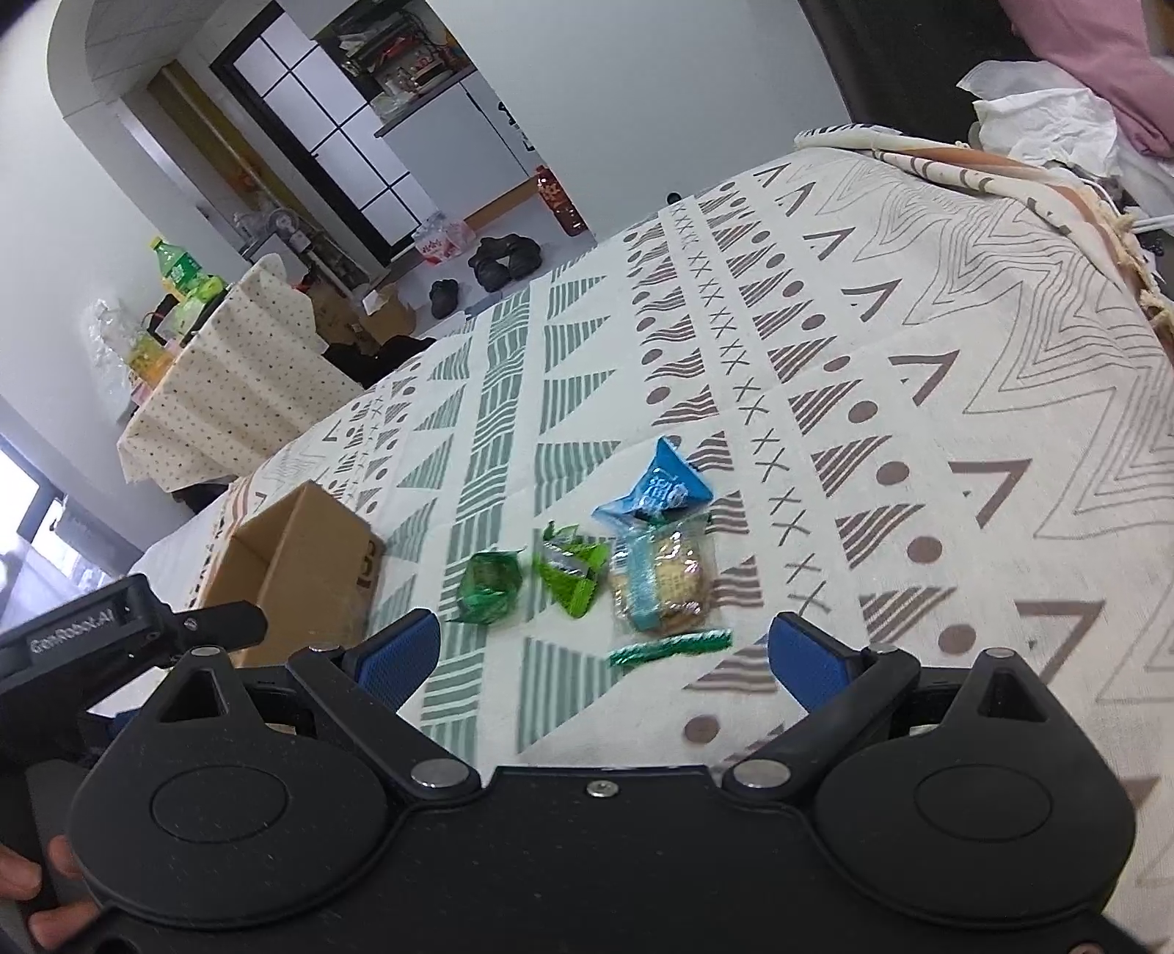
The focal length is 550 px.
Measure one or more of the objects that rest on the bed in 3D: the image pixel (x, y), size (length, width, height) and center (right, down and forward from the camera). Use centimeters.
- clear cookie packet: [660, 576], [6.0, 4.7, 2.6], [4.0, 5.0, 27.2] cm

